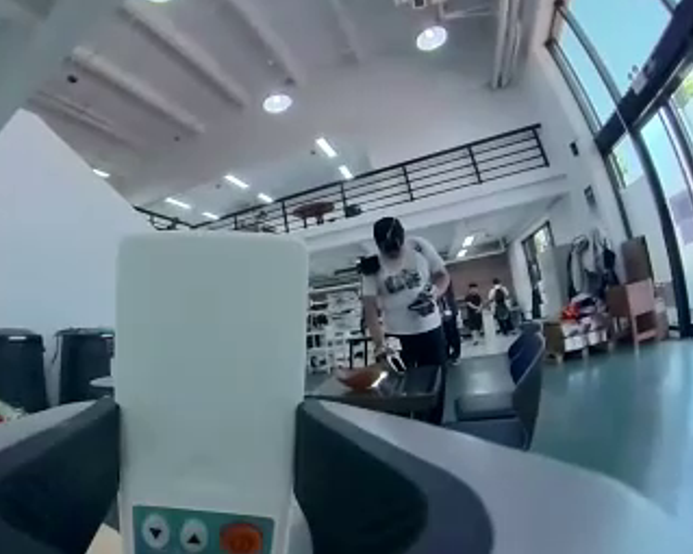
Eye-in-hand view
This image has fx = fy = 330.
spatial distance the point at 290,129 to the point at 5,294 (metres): 6.33
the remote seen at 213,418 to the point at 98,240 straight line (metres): 4.03
